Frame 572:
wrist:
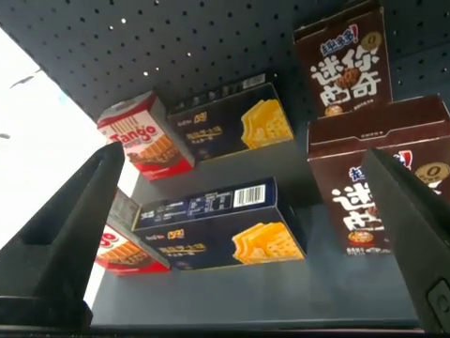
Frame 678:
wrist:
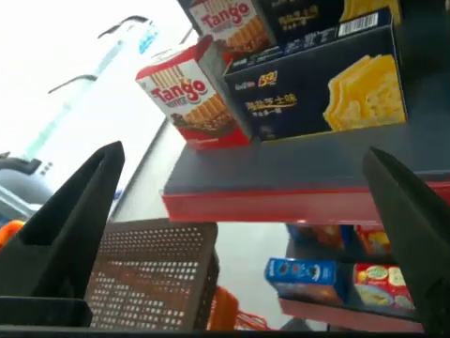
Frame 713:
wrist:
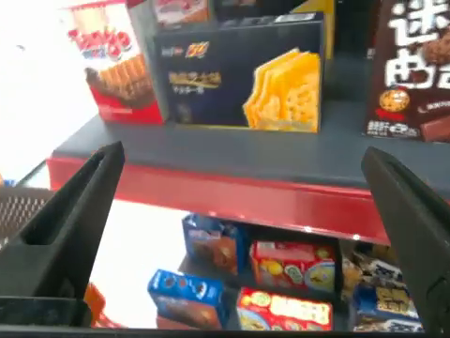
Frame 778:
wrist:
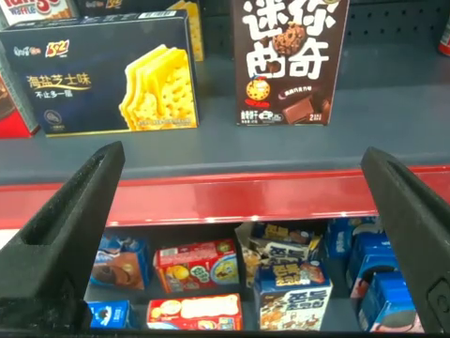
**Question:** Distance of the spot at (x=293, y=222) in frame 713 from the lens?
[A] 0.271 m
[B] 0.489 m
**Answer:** [A]

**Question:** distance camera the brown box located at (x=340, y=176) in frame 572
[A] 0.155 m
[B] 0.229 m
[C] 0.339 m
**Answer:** [B]

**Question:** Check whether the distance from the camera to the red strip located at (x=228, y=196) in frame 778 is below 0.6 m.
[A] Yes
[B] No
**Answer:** [A]

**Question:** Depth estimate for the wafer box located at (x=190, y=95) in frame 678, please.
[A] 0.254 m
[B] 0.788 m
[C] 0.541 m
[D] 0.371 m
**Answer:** [D]

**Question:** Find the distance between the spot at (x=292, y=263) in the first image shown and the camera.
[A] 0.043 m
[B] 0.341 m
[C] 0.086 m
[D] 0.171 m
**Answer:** [B]

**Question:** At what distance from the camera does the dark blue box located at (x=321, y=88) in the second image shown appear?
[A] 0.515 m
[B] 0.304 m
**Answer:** [B]

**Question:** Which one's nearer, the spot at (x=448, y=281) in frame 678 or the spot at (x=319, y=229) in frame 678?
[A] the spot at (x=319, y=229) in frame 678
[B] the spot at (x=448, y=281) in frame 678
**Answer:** [B]

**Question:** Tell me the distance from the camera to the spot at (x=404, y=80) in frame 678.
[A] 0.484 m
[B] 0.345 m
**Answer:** [B]

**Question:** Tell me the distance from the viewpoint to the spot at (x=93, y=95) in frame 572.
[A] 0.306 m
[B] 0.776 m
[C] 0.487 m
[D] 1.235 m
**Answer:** [C]

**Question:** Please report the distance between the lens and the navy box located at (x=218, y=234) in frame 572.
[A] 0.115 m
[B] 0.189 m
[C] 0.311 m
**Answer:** [C]

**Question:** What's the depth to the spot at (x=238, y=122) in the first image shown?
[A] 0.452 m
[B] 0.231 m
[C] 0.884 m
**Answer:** [A]

